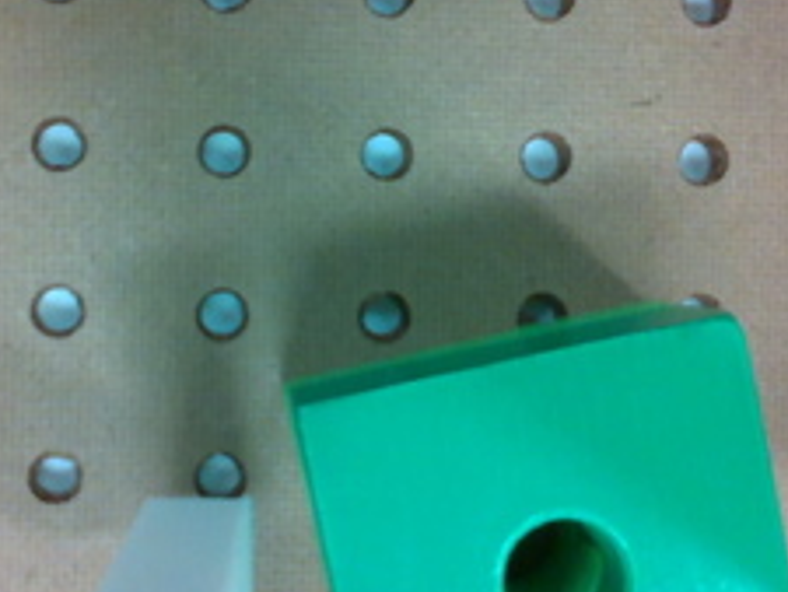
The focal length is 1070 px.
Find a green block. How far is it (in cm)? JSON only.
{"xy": [551, 502], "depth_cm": 13.9}
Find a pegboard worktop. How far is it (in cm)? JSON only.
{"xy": [271, 47], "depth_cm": 16.6}
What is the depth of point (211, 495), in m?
0.169
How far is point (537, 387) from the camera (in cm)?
13.9
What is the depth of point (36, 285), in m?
0.164
